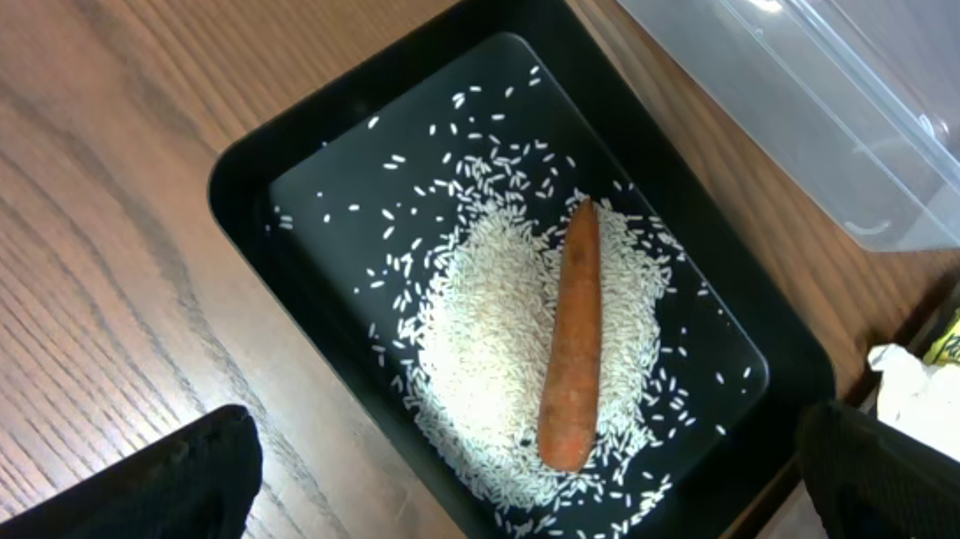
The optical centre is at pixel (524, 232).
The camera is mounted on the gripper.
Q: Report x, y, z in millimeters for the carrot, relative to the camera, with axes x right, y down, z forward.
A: (20, 77, 263)
